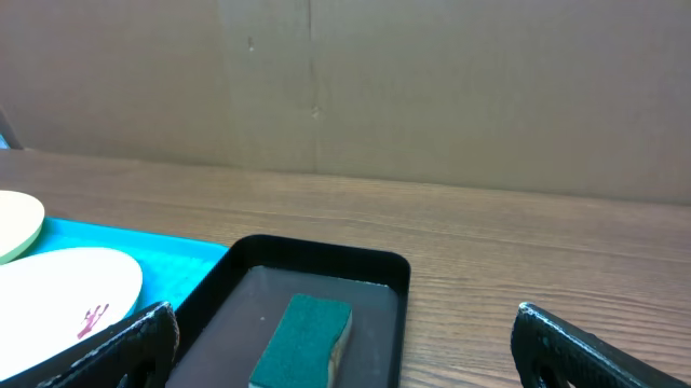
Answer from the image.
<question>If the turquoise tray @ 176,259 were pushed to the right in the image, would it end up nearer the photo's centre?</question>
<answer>yes</answer>
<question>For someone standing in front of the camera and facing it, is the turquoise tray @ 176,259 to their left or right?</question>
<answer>right</answer>
